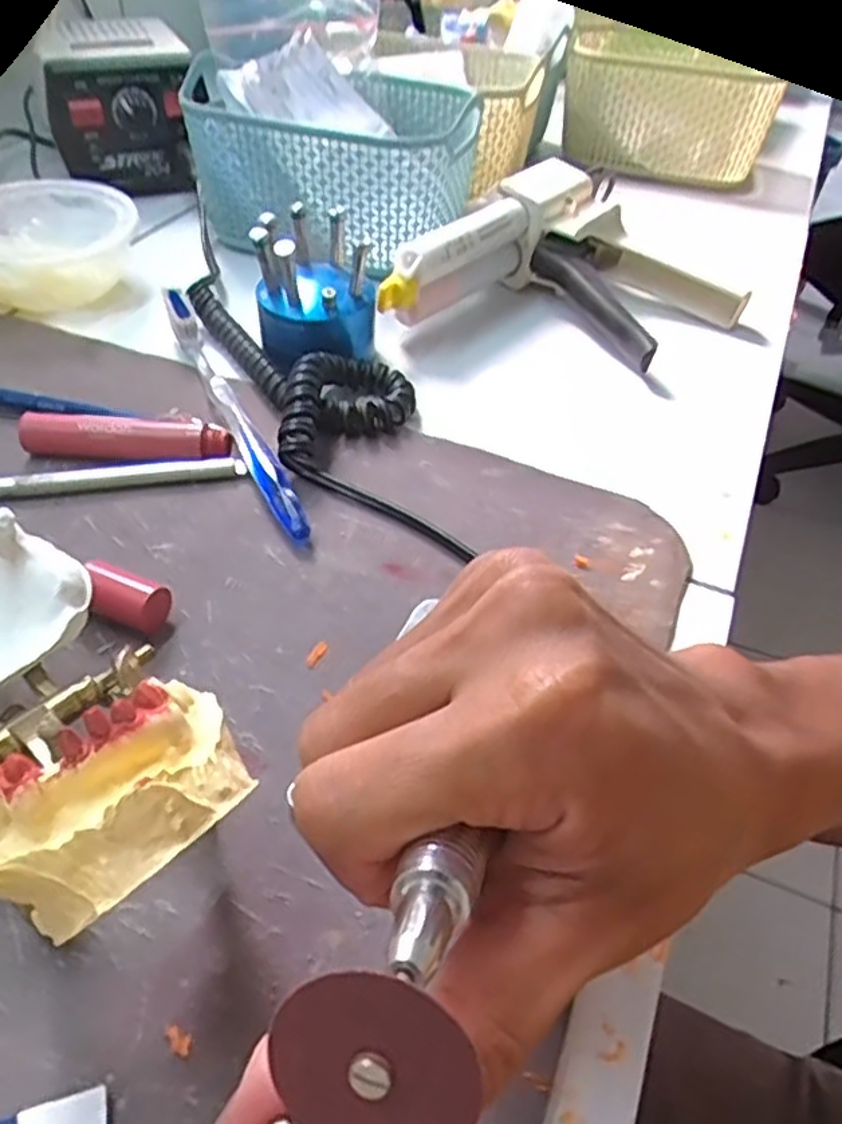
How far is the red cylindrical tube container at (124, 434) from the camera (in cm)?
34.2
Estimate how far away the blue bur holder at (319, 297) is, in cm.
39.4
